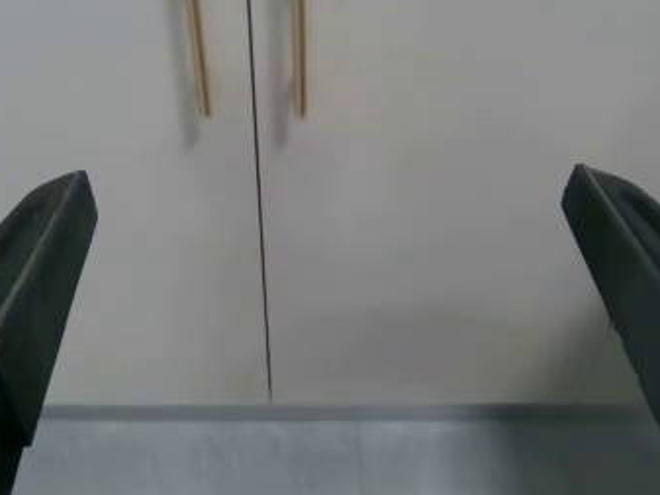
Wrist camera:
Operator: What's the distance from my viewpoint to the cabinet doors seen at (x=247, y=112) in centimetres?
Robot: 54.9 cm
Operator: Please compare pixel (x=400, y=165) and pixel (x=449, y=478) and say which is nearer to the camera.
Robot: pixel (x=400, y=165)
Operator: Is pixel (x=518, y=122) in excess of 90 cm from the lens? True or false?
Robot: false
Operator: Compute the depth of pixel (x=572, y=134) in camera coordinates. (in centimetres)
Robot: 58.4 cm
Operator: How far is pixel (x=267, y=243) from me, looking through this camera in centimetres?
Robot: 65.1 cm
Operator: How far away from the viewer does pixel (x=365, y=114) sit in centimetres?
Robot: 55.8 cm
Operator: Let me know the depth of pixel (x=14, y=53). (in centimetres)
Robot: 50.0 cm
